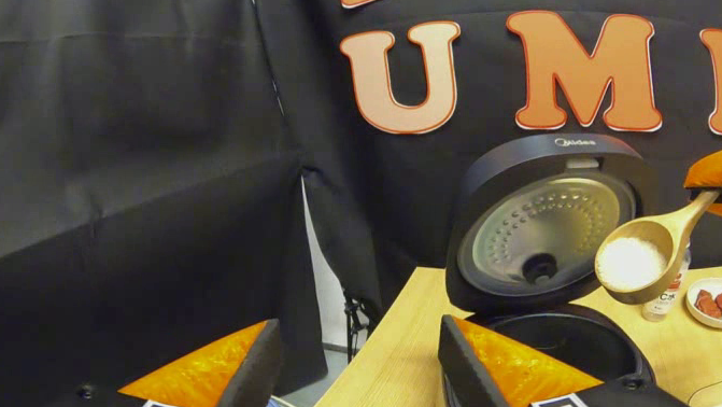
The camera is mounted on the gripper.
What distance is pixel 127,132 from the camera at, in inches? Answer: 20.9
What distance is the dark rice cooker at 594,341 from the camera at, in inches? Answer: 12.5
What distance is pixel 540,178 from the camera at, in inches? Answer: 10.2
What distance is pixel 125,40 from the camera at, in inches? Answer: 19.9
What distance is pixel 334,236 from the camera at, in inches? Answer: 45.0
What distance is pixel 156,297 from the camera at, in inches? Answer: 23.1
